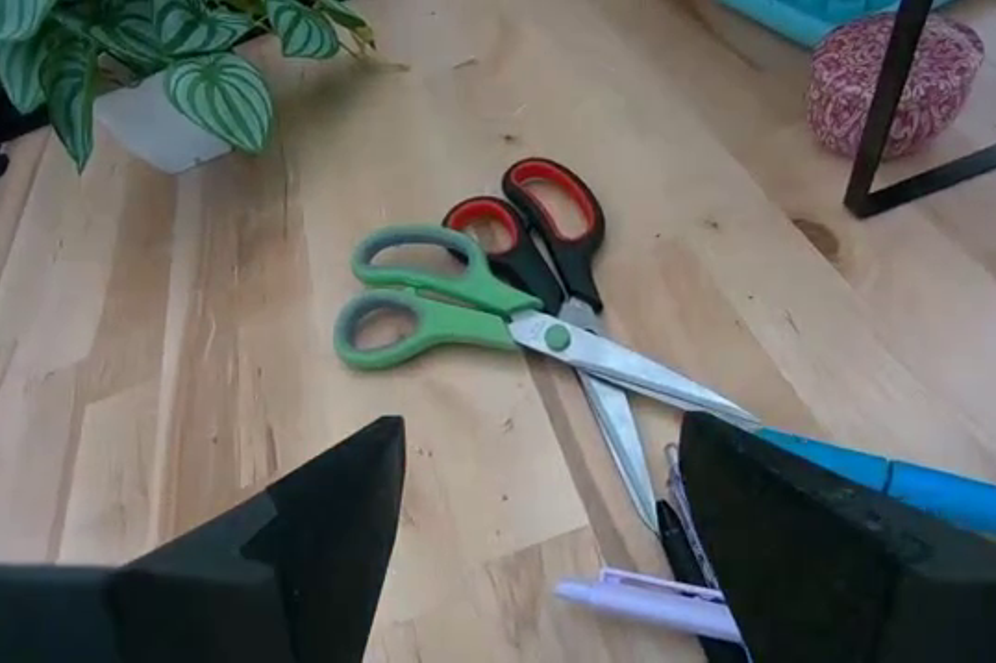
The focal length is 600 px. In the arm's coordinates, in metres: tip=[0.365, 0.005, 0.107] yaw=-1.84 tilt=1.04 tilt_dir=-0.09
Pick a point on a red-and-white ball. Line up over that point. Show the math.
Red-and-white ball: at (939, 89)
Spot straight below the gripper: (610, 592)
Offset right in the image ≈ 0.155 m
Offset up in the image ≈ 0.171 m
Image right, in the arm's axes = (cos(yaw), sin(yaw)) = (cos(-1.84), sin(-1.84)) = (-0.266, -0.964)
Image up, in the arm's axes = (-sin(yaw), cos(yaw)) = (0.964, -0.266)
Move = offset right × image right + offset up × image up = 0.155 × (-0.266, -0.964) + 0.171 × (0.964, -0.266) = (0.124, -0.195) m
New position = tip + move = (0.365, 0.005) + (0.124, -0.195) = (0.489, -0.190) m
Distance to move = √(0.124² + (-0.195)²) = 0.231 m
Lined up before the move (within 0.02 m)? 0.231 ≥ 0.02, so no
